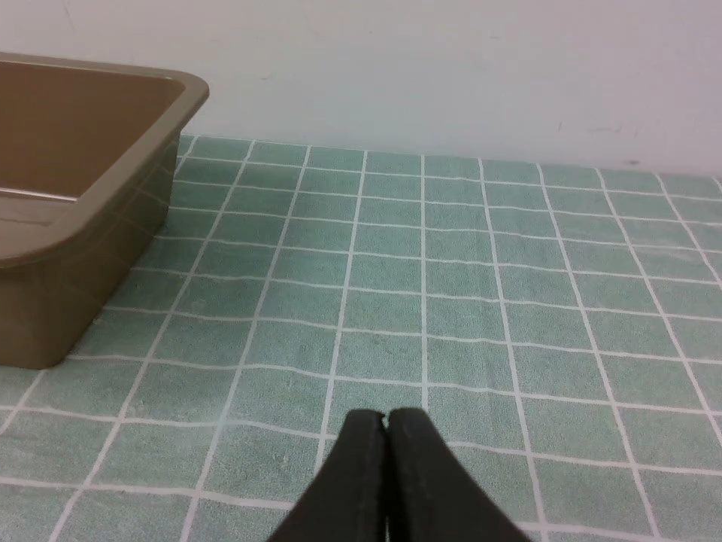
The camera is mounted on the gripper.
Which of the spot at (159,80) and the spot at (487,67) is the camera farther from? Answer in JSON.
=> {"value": "spot at (487,67)"}
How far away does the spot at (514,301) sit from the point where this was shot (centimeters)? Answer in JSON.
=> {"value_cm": 40.4}
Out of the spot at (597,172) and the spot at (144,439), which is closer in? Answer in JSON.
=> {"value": "spot at (144,439)"}
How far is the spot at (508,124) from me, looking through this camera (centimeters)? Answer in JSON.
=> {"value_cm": 56.7}
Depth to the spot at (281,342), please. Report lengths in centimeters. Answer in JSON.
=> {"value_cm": 36.2}
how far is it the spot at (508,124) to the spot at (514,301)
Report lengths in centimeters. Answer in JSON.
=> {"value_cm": 21.6}
